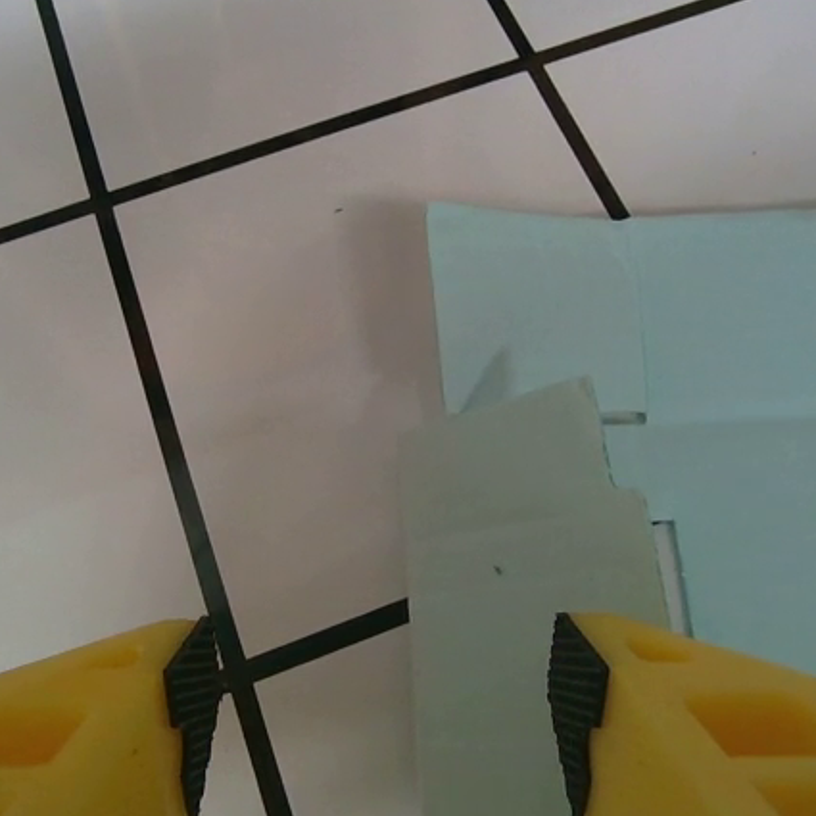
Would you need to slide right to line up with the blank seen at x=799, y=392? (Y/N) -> Y
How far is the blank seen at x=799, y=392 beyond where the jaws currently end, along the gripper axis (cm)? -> 5.7 cm
